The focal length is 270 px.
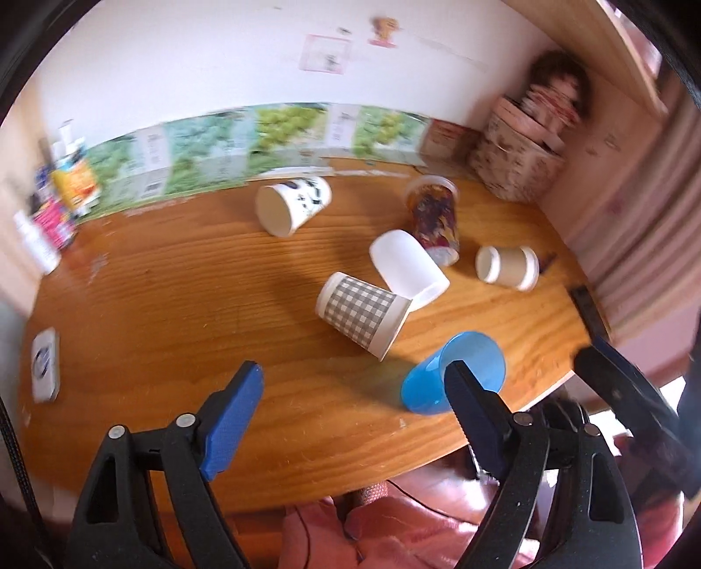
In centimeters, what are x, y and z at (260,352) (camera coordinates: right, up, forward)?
(-9.5, -6.1, 26.5)

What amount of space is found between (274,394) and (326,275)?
154 mm

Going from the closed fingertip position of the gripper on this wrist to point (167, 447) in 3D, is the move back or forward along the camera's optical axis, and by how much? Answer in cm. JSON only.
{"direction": "back", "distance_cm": 7.5}

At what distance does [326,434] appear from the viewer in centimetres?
23.5

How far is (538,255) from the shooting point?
45.7 centimetres

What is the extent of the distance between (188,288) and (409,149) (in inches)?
20.20

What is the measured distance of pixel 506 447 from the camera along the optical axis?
0.202 ft

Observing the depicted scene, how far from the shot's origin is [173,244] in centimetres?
30.8

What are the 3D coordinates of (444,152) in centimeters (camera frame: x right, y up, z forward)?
(22.1, 33.4, 55.2)

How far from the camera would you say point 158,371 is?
0.23m

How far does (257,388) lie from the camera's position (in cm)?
10.6

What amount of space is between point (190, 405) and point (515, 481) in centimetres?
27.5

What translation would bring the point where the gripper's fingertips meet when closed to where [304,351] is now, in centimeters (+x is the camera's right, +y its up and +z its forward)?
(-4.9, -2.6, 14.5)

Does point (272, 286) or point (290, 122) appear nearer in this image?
point (272, 286)

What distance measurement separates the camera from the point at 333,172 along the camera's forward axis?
43.9 cm

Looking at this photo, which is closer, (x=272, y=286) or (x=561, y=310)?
(x=272, y=286)

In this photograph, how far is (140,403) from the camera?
0.665ft

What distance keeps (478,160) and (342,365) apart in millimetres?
575

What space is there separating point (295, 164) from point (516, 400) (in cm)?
50.9

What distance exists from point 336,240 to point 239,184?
0.19 meters

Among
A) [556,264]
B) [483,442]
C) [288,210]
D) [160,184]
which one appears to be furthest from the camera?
[556,264]

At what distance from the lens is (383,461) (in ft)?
0.75

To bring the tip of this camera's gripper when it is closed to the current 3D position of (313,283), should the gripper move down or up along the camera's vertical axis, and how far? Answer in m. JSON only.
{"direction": "up", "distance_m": 0.047}

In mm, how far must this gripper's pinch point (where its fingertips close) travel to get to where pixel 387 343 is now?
112

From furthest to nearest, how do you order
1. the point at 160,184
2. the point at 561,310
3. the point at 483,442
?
1. the point at 561,310
2. the point at 160,184
3. the point at 483,442

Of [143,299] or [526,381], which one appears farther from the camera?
[526,381]

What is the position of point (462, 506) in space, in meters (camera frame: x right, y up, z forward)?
(0.484, -0.932, 0.830)
